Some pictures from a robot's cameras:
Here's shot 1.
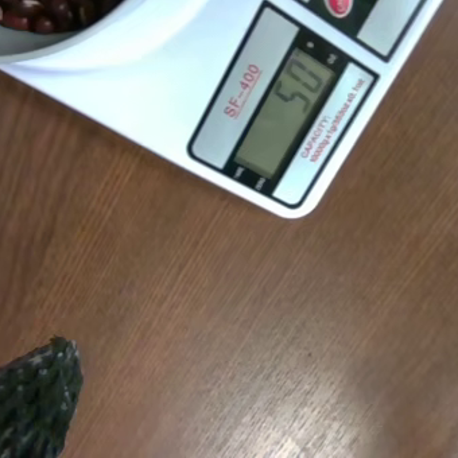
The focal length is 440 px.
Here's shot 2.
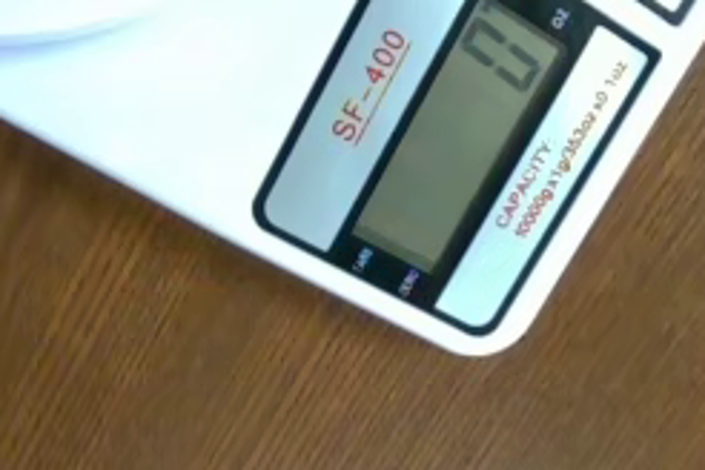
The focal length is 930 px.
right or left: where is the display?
Right.
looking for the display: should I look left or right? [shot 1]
Right.
